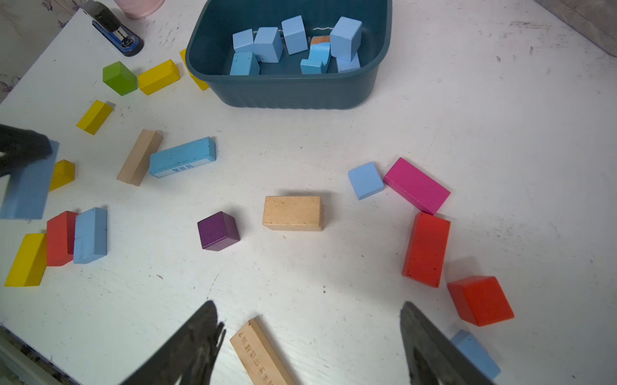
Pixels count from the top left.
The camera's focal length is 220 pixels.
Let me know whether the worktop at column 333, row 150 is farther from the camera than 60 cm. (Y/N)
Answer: N
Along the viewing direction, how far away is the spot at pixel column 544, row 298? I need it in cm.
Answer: 19.3
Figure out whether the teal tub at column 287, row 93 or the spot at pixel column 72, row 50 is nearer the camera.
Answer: teal tub at column 287, row 93
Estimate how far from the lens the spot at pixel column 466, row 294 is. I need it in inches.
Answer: 7.1
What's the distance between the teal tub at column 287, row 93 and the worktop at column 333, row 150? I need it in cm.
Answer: 8.5
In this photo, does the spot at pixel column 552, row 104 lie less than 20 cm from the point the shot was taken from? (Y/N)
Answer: N
